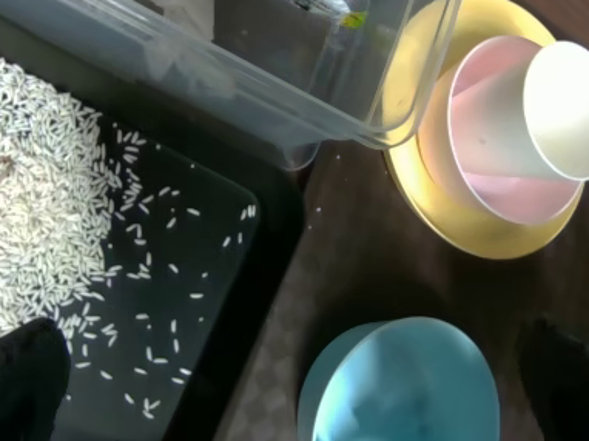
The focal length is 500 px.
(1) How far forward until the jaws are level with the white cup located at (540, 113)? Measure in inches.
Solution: 7.5 in
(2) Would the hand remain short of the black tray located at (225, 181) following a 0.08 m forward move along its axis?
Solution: Yep
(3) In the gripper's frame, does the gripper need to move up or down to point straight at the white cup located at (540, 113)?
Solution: Down
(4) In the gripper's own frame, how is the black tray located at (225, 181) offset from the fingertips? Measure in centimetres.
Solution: 3.5 cm left / 6.0 cm down / 18.1 cm forward
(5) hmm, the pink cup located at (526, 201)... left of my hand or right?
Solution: Right
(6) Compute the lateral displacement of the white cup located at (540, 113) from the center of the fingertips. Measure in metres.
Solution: 0.139 m right
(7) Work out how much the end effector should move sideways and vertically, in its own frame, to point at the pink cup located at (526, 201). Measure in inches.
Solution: 5.8 in right / 3.3 in down
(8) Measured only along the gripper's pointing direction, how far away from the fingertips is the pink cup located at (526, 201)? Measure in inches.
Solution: 7.9 in
